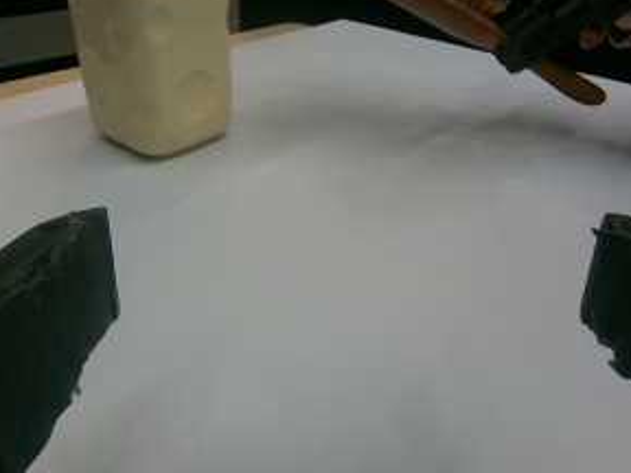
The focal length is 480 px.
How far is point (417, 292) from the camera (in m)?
0.235
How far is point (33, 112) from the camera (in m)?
0.381
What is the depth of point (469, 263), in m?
0.256
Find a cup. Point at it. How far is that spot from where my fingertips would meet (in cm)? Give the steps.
Where the fingertips would meet: pixel (345, 242), depth ≈ 11.4 cm
Cup: pixel (147, 9), depth ≈ 26.9 cm
Forward = object depth - fingertip depth = 26.9 - 11.4 = 15.5 cm
Right of the fingertips ≈ -9.9 cm
Down from the fingertips ≈ -12.2 cm
Distance = sqrt(forward^2 + right^2 + down^2) = sqrt(15.5^2 + (-9.9)^2 + (-12.2)^2) = 22.1 cm
